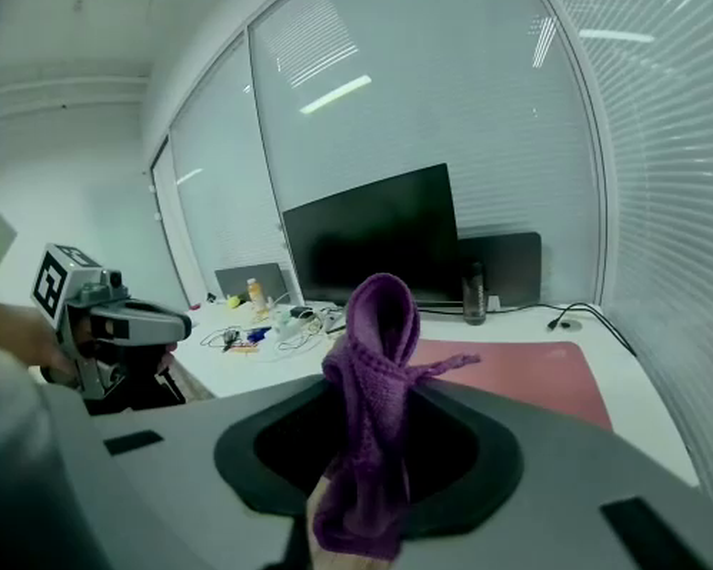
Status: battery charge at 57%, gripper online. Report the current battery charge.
57%

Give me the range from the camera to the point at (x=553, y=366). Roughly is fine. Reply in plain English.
Depth: 36 centimeters.

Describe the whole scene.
A gripper holds a purple cloth in front of a white desk in an office with glass partitions and blinds. On the desk are a large dark monitor, a dark bottle, a reddish-pink mat and a clutter of cables and small items. On the left, a hand holds another gripper device with a black-and-white marker on it.

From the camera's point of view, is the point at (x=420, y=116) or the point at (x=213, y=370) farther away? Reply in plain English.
The point at (x=213, y=370) is more distant.

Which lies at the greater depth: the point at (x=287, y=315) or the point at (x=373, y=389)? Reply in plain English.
The point at (x=287, y=315), it's more distant.

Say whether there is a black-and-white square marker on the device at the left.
Yes, there is.

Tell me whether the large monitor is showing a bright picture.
No, the monitor's screen is dark.

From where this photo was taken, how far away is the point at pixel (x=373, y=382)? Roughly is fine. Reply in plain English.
8 centimeters or so.

